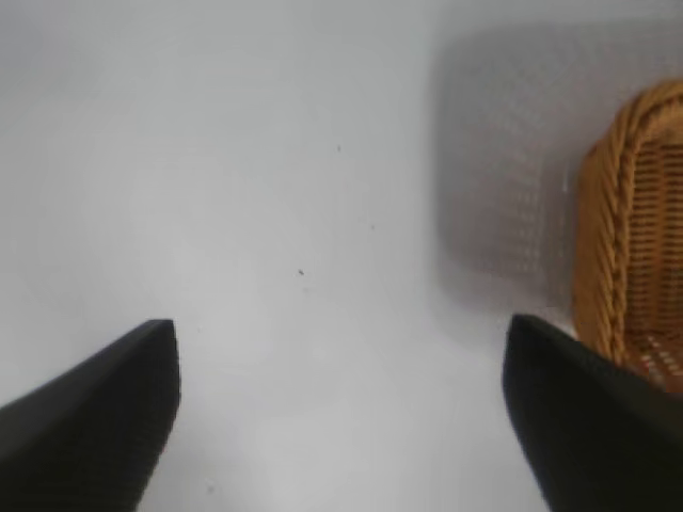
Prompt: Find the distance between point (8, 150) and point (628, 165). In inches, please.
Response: approx. 13.0 in

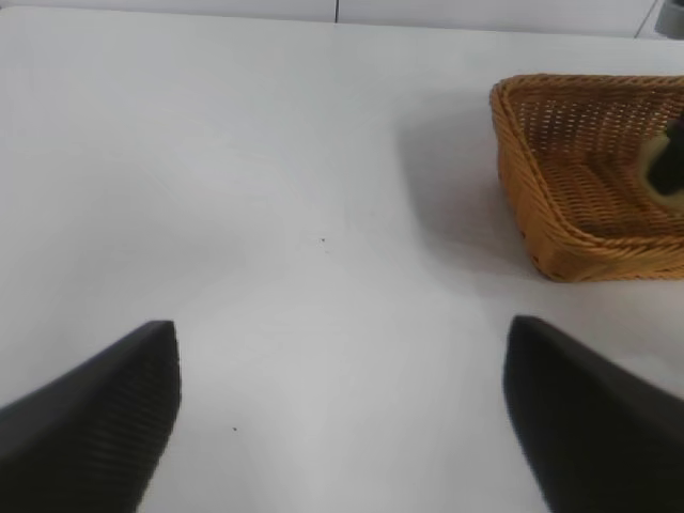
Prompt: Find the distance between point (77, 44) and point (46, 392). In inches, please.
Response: approx. 24.3 in

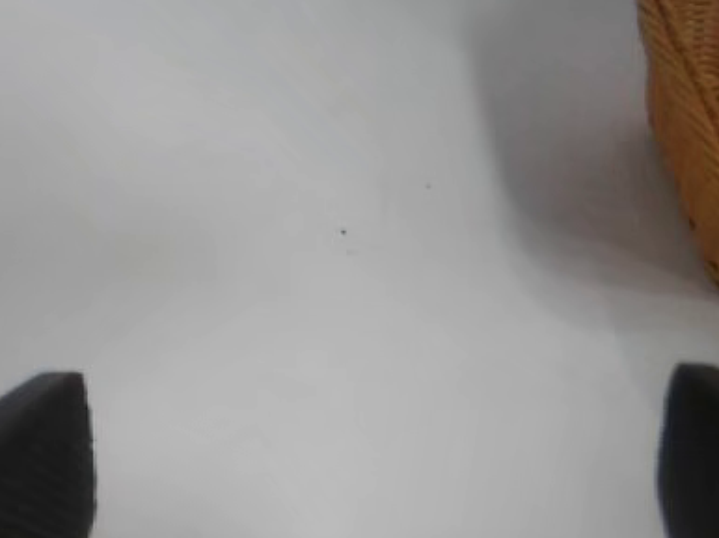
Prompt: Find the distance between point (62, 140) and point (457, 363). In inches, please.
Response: approx. 9.0 in

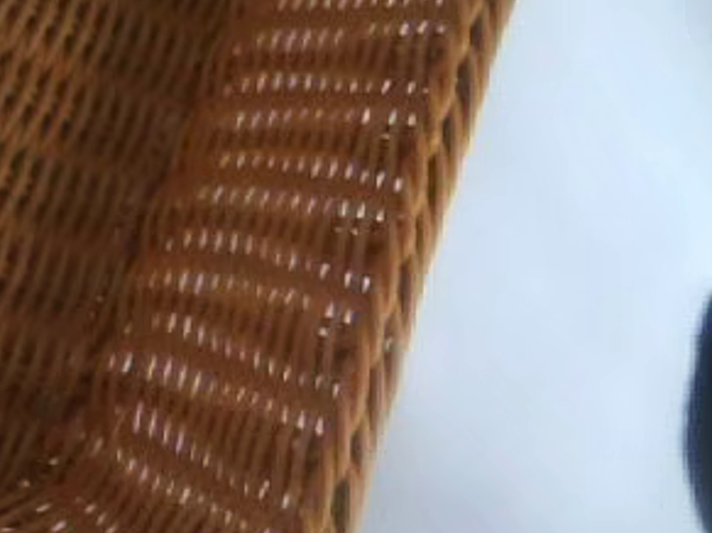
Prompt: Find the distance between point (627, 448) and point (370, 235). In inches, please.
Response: approx. 8.4 in

